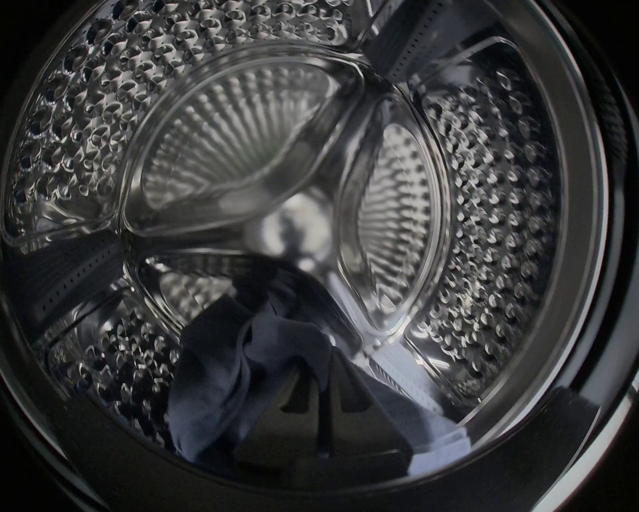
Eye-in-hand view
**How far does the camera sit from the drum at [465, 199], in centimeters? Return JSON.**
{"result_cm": 18.5}

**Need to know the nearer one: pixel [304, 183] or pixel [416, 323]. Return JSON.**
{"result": "pixel [304, 183]"}

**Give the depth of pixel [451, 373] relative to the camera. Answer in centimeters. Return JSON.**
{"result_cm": 16.6}

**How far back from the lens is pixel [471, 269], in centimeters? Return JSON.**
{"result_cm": 19.0}

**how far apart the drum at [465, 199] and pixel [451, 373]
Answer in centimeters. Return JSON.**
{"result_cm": 23.6}

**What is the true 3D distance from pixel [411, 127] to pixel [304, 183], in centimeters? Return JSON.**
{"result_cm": 16.6}

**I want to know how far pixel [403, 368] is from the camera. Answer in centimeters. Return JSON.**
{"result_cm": 20.6}

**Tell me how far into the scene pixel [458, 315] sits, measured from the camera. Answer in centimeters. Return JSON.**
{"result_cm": 19.2}

